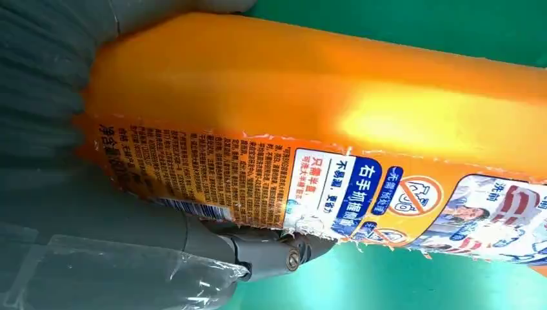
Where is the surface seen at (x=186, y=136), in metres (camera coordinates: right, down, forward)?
(-0.026, -0.006, 0.085)

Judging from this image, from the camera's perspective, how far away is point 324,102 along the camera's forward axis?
0.254 feet

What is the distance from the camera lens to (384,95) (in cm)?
7.6

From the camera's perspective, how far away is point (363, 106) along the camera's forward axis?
0.253 feet

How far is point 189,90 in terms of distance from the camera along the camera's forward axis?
0.079 meters

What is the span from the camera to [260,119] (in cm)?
8.0

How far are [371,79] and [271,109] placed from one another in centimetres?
2.9

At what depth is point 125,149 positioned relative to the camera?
90 millimetres

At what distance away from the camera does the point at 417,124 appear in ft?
0.253

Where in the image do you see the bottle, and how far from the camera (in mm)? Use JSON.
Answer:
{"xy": [336, 97], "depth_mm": 77}

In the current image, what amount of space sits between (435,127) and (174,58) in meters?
0.076

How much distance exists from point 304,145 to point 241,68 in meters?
0.028

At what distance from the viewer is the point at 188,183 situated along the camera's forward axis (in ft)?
0.310

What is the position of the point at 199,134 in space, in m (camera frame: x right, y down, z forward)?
(-0.022, -0.007, 0.084)
